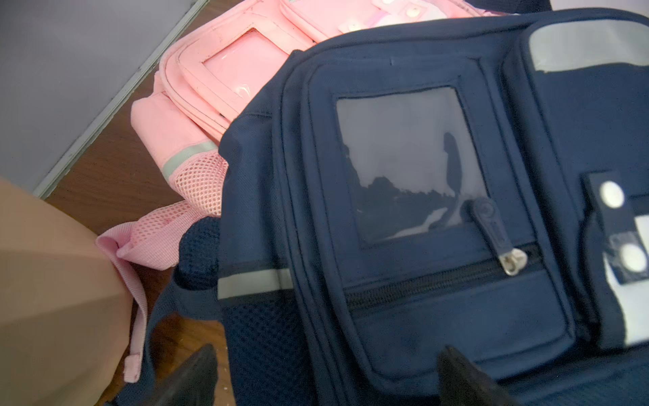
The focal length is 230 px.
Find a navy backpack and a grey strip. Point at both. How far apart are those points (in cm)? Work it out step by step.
Navy backpack: pixel (436, 154), depth ≈ 13.1 cm
Grey strip: pixel (578, 44), depth ≈ 13.8 cm
Difference across the image ≈ 11.1 cm
Depth difference = 13.8 - 13.1 = 0.7 cm
Straight-line distance = sqrt(difference across the image^2 + depth difference^2) = sqrt(11.1^2 + 0.7^2) = 11.1 cm
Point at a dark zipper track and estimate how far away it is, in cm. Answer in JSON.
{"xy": [487, 269], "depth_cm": 11.4}
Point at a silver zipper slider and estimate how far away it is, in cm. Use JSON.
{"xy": [485, 212], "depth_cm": 12.0}
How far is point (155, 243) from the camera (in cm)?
17.5
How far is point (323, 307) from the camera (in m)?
0.110
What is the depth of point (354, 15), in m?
0.233
